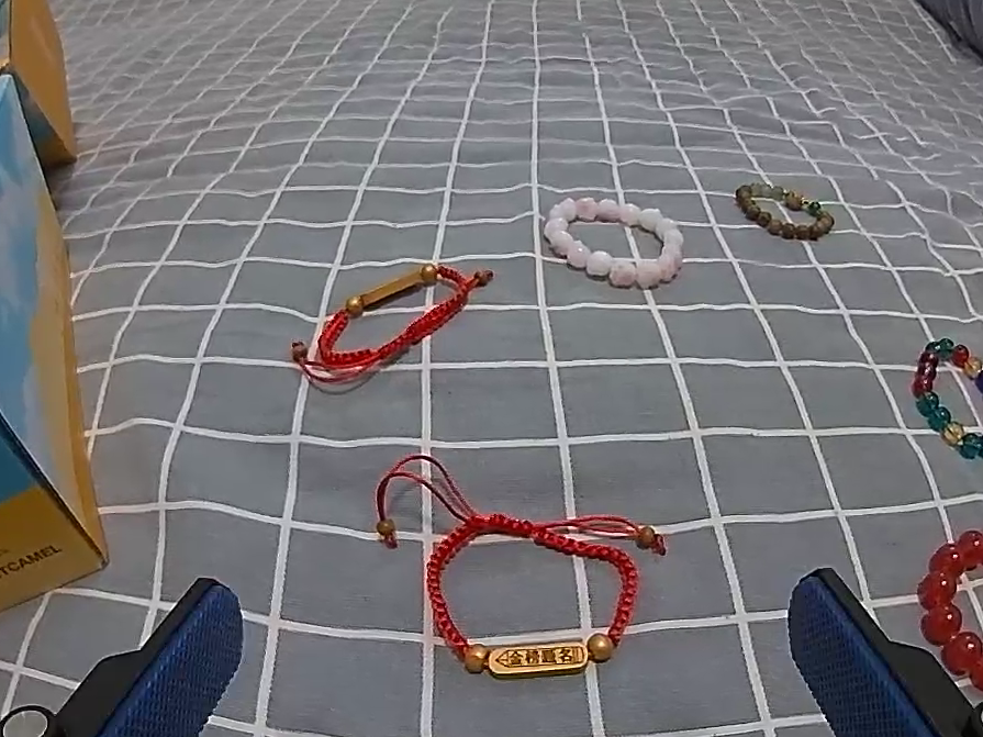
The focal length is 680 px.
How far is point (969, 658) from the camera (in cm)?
17.9
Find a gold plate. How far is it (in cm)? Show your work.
Position in the image: (553, 658)
Edges: (486, 664), (587, 655)
Size in pixels = √((587 − 486)² + (664 − 655)²) = 101 px
Physical size ≈ 3.0 cm
Distance from the camera = focal length × physical size / size in pixels = 680 × 3.0 / 101 = 20.2 cm
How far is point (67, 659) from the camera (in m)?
0.18
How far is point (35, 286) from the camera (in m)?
0.23
